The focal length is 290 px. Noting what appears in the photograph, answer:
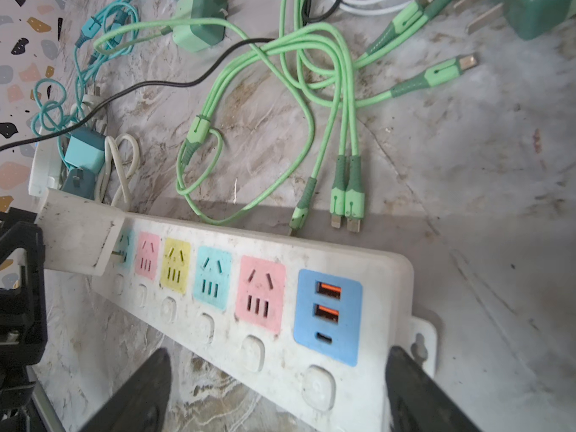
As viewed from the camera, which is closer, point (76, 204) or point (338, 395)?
point (338, 395)

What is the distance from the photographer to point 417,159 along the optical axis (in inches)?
5.78

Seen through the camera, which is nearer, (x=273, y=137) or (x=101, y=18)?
(x=273, y=137)

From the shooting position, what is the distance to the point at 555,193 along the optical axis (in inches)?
4.58

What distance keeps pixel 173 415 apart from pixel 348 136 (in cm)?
25.1

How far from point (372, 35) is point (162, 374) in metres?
0.187

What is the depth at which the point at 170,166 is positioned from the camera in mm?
280

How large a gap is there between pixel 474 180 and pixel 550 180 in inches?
1.00

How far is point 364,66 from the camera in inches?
6.58

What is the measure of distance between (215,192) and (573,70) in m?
0.216

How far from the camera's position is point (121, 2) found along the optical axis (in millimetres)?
352

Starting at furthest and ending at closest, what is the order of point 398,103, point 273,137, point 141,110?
1. point 141,110
2. point 273,137
3. point 398,103

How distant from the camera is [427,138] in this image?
0.475 feet

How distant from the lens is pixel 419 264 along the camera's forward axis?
5.64 inches

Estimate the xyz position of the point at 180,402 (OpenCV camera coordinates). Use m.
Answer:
(-0.089, 0.142, 0.241)

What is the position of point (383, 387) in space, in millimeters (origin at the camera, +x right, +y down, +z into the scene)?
(37, 61, 115)

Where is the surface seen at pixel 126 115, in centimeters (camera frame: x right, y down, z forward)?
(-20.6, -11.9, 35.1)

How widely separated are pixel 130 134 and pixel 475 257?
14.30 inches

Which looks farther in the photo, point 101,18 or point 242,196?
point 101,18

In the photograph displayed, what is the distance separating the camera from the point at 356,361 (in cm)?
12.1

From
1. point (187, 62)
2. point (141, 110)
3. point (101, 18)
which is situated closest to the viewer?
point (187, 62)

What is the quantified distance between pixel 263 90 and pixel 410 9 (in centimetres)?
10.8

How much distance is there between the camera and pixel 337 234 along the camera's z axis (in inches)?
6.67
